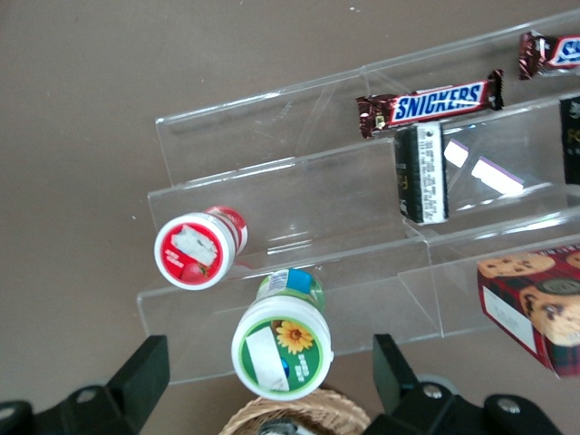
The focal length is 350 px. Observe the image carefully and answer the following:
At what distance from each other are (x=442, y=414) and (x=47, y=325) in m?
0.517

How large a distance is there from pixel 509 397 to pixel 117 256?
17.31 inches

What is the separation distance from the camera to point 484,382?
0.426 m

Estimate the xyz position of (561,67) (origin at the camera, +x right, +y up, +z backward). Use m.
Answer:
(0.259, 0.146, -0.336)

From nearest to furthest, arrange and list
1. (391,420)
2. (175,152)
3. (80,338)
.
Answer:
(391,420) → (175,152) → (80,338)

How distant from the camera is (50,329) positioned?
0.449 m

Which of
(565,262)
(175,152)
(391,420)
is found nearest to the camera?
(391,420)

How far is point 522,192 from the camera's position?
1.279ft

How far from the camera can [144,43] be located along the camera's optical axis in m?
0.398

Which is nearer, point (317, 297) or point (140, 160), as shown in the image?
point (317, 297)

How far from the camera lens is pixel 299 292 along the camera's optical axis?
0.221 metres

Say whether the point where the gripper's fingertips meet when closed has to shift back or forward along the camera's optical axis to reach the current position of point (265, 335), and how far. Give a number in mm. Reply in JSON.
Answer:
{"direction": "forward", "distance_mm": 32}

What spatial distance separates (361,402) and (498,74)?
403 mm

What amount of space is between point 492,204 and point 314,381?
12.32 inches

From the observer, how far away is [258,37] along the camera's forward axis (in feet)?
1.282

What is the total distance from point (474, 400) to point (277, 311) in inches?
14.91

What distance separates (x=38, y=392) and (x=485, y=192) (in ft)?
2.031

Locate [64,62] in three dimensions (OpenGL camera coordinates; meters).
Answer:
(-0.269, 0.183, -0.406)

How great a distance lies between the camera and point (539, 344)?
7.44 inches

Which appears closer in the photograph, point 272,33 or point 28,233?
point 272,33

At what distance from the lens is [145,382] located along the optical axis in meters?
0.118

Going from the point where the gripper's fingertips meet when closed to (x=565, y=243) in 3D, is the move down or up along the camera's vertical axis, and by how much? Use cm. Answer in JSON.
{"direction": "up", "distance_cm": 3.5}

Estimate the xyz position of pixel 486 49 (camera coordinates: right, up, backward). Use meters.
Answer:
(0.210, 0.185, -0.378)

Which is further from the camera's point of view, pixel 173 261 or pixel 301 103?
pixel 301 103

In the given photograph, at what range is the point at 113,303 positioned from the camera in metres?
0.440

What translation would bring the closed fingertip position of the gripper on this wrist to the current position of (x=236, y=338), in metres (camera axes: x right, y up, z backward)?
(-0.022, -0.012, -0.034)

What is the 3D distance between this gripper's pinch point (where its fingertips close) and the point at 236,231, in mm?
147
